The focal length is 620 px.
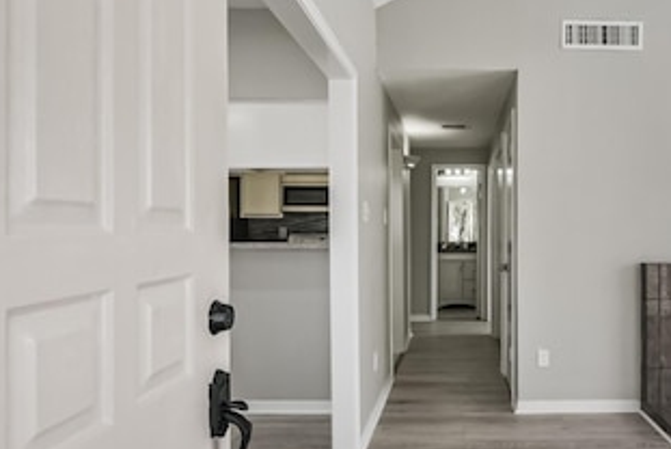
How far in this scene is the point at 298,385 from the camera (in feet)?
13.8

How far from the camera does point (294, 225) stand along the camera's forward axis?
4.41 meters

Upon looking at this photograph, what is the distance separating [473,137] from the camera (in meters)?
6.92

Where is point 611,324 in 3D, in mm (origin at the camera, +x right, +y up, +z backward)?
(1836, -669, -3867)

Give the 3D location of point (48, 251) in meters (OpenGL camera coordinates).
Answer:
(-0.30, -0.03, -0.75)

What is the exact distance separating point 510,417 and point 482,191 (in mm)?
4524

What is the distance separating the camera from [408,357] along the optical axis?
603 cm

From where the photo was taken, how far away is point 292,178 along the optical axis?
4.29 metres

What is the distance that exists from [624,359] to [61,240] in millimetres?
3889

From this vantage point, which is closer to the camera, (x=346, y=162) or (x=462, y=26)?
(x=346, y=162)

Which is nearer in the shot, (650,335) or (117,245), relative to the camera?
(117,245)

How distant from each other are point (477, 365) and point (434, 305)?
2949mm

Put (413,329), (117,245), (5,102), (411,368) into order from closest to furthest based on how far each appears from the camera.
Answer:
(5,102)
(117,245)
(411,368)
(413,329)

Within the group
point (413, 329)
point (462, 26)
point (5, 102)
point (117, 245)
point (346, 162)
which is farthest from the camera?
point (413, 329)

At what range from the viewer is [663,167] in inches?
149

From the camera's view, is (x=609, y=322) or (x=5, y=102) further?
(x=609, y=322)

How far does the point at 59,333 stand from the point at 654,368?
3.84m

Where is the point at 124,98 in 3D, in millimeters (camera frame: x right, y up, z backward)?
(-267, 166, -899)

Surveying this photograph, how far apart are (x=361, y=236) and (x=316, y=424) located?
1.32 m

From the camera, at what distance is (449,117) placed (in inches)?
225

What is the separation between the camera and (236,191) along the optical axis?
443cm

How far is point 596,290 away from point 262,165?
91.6 inches

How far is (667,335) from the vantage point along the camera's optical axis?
145 inches
